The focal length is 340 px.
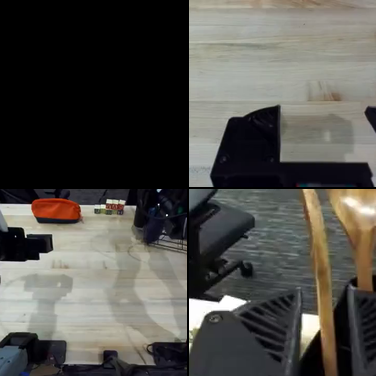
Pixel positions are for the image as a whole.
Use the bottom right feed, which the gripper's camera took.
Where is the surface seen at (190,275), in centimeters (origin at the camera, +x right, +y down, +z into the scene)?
(-28.5, -2.3, 109.2)

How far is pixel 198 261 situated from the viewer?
1.075 meters

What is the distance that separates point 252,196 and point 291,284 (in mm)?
940

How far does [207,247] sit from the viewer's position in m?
1.161

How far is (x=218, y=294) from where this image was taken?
1.764 m

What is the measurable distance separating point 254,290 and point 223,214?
560 millimetres

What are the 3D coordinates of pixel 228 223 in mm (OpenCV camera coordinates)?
(-194, -218, 1251)

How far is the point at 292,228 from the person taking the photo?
2.110 m

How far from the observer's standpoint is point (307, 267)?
1.843 m

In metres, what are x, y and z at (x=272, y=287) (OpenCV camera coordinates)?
(-0.052, 0.025, 1.759)

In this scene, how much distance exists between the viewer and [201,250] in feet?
3.763

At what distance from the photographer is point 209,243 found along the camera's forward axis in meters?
1.173

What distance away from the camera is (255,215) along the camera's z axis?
224.0 centimetres

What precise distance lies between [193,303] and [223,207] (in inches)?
36.06

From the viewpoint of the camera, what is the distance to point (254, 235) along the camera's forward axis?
2.094 m
